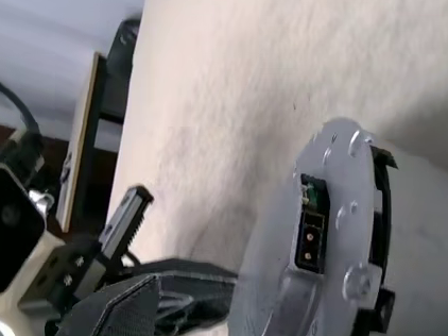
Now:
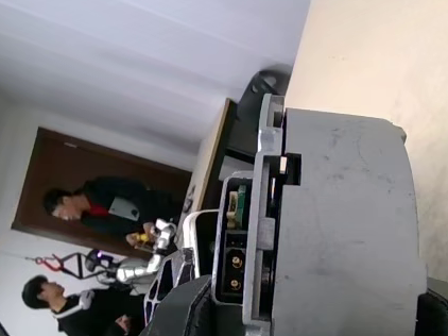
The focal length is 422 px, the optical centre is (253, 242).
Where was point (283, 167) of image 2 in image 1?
moved
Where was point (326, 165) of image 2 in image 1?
moved
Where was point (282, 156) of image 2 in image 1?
moved
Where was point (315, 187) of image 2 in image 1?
moved
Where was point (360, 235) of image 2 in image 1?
moved
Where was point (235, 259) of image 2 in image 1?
on the gripper
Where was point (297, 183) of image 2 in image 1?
moved
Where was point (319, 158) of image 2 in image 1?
moved
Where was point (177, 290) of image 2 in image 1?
on the gripper
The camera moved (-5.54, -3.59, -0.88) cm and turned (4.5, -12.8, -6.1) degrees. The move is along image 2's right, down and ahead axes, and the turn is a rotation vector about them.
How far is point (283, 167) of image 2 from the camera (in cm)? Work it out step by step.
Match in image 1: it moved, so can't triangulate
Depth ≈ 9.0 cm
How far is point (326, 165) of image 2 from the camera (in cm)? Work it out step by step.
Match in image 1: it moved, so can't triangulate
Depth ≈ 8.8 cm
